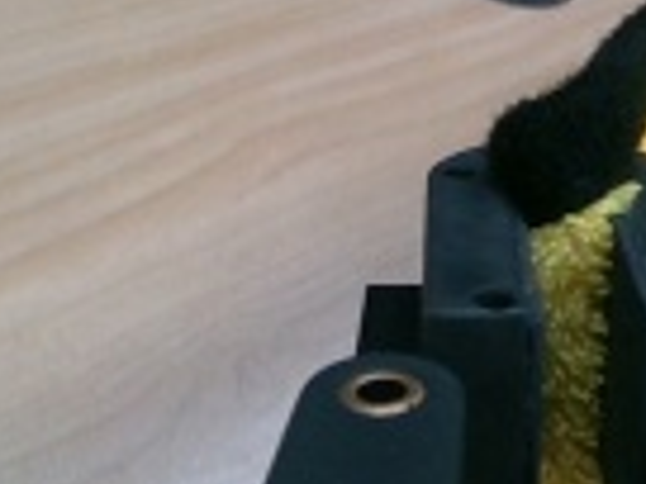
Question: So is the spot at pixel x=339, y=249 further from the camera than 0.45 meters, would you say?
Answer: nope

Question: So is the spot at pixel x=553, y=258 further from the camera than 0.19 meters, would you say?
Answer: nope

Question: So is the spot at pixel x=192, y=130 further from the camera than 0.1 meters, would you say?
Answer: yep

Question: So is the spot at pixel x=501, y=196 further from the camera than 0.04 meters, would you say?
Answer: yep

Question: So is the spot at pixel x=178, y=106 further from the camera than 0.4 meters, would you say?
Answer: nope

